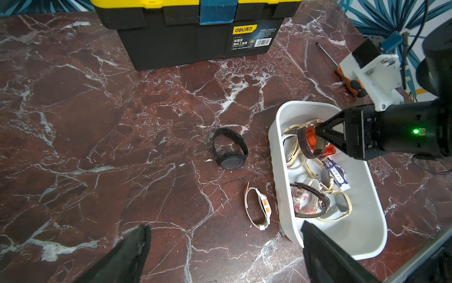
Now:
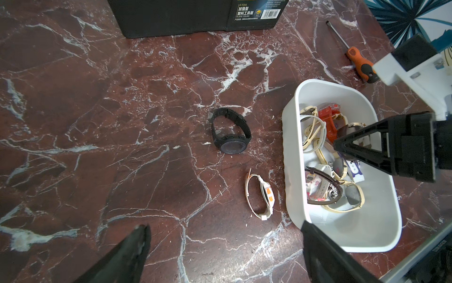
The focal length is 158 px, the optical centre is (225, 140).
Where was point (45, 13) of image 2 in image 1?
[71, 54]
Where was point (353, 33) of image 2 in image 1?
[342, 51]
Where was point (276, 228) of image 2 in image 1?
[274, 237]
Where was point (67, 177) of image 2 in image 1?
[88, 195]
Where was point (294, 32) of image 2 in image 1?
[286, 54]
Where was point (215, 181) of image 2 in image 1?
[217, 194]
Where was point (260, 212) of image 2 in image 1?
[259, 222]
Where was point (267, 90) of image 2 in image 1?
[262, 109]
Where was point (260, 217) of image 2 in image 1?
[259, 227]
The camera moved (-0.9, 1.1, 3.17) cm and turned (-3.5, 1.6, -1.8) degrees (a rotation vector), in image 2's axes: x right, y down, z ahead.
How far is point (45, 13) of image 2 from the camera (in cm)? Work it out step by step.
Same point in image 1: (71, 54)
Lens distortion: small, but non-square pixels can throw off triangulation
Depth ≈ 27.2 cm
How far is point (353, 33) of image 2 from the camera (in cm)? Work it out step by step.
Same point in image 1: (342, 51)
Lens distortion: small, but non-square pixels can throw off triangulation
Depth ≈ 45.5 cm
